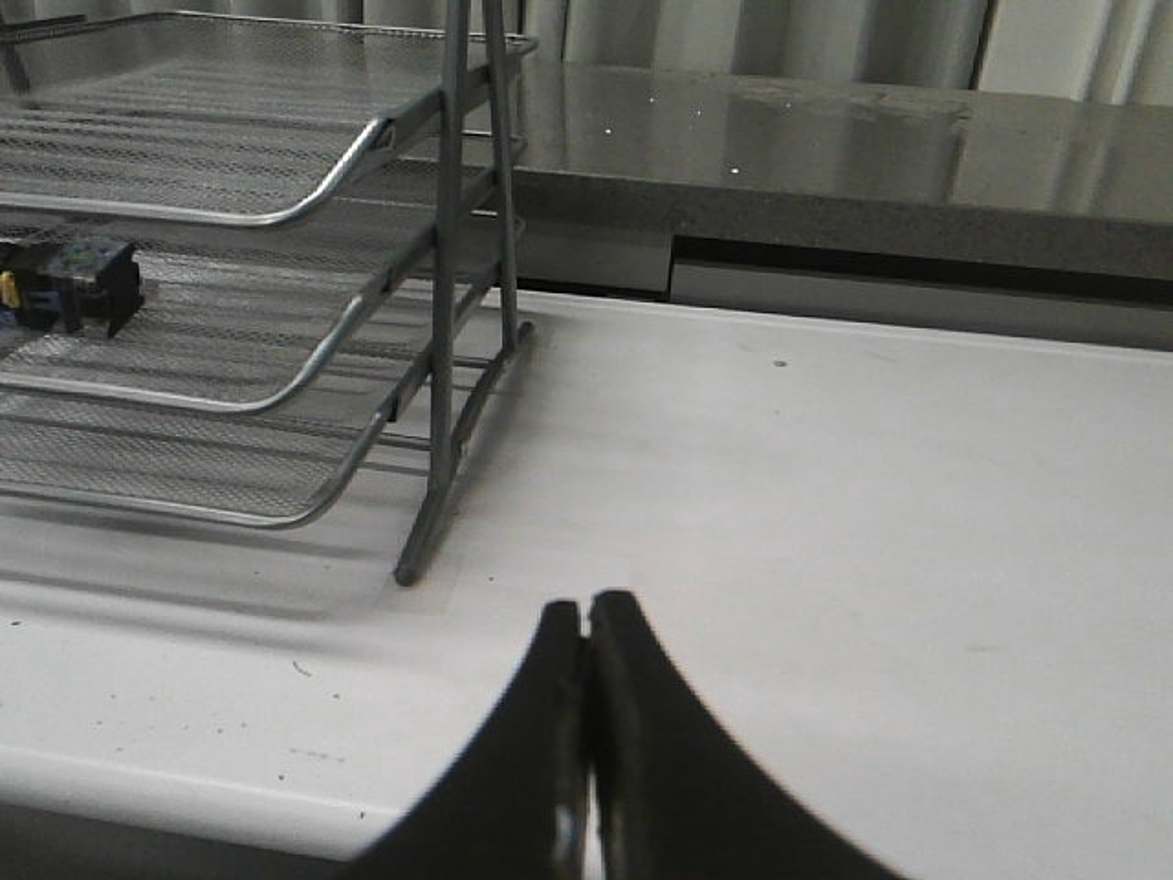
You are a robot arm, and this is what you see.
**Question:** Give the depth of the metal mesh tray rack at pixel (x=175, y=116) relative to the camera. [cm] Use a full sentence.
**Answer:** In this image, the depth of the metal mesh tray rack at pixel (x=175, y=116) is roughly 44.8 centimeters.

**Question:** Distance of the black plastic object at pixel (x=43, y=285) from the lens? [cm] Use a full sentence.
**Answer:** The depth at the black plastic object at pixel (x=43, y=285) is 35.4 centimeters.

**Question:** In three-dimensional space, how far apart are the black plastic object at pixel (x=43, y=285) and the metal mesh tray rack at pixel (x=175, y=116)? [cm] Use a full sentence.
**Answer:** The black plastic object at pixel (x=43, y=285) and the metal mesh tray rack at pixel (x=175, y=116) sit about 13.6 centimeters from each other.

